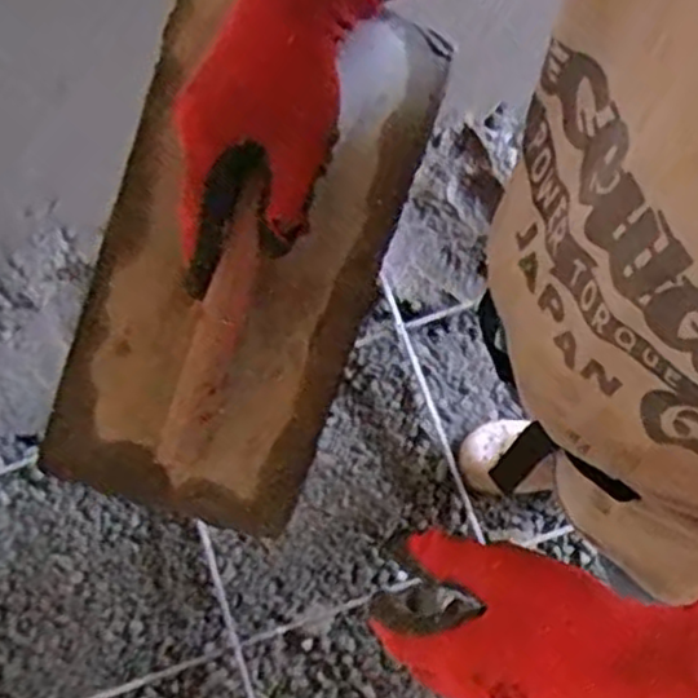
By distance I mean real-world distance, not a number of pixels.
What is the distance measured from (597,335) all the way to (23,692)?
49.52 inches

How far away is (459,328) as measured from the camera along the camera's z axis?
1431mm

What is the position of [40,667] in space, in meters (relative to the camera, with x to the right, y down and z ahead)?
(-0.456, 0.488, 1.350)

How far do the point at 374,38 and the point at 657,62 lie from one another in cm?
29.8

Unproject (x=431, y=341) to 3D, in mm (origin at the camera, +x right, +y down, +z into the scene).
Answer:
(143, -8, 1424)

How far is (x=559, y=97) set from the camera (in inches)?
14.22

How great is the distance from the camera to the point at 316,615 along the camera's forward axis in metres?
1.29

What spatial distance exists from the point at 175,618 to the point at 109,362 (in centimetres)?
91.2

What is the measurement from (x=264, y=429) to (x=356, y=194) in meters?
0.15

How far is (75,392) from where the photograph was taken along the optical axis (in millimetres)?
534

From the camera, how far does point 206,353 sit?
0.51m

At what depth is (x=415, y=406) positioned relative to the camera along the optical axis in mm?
1400

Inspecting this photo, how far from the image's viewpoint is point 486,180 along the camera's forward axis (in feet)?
4.92

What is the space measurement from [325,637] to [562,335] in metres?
1.01

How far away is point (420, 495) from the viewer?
1348mm

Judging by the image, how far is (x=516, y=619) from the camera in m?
0.38

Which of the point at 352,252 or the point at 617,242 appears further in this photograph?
the point at 352,252

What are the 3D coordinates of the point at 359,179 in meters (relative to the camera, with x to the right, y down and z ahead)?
(0.011, -0.101, 0.548)

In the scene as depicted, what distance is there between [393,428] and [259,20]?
0.99m
